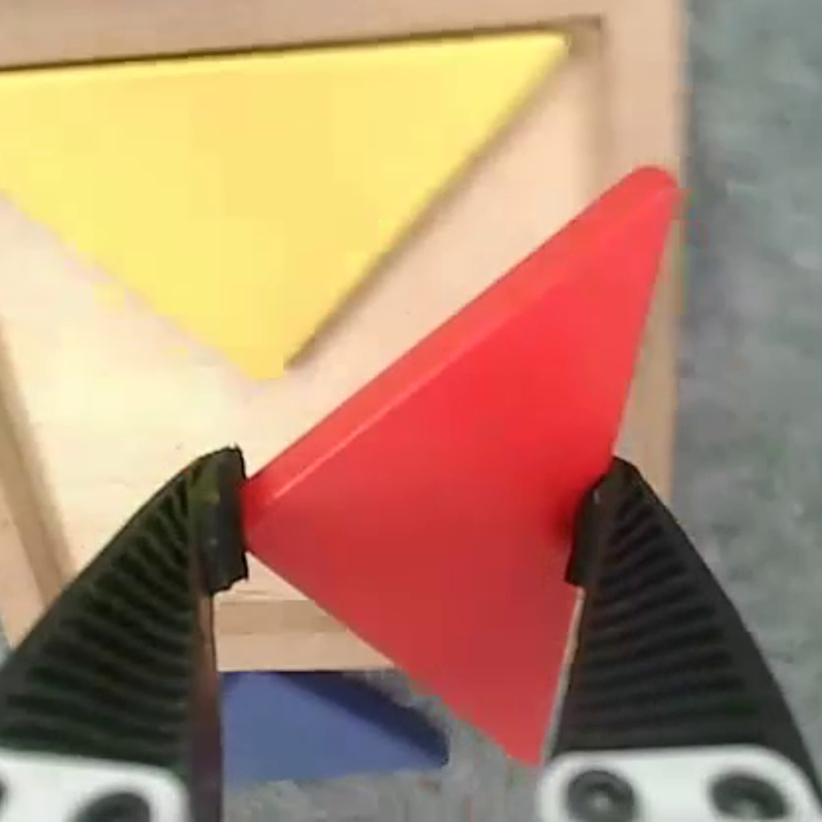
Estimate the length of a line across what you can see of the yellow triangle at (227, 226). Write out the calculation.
Real size ≈ 4.9 cm
Opposite edges: (215, 55), (238, 365)
Size in pixels = √((238 − 215)² + (365 − 55)²) = 311 px
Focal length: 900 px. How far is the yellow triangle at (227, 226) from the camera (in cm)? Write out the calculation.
Depth = focal length × real size / size in pixels = 900 × 4.9 / 311 = 14.2 cm
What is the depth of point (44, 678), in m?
0.085
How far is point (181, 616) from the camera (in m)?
0.095
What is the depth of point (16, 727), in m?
0.080
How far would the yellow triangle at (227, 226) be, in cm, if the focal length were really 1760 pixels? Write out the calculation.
Depth = focal length × real size / size in pixels = 1760 × 4.9 / 311 = 27.7 cm
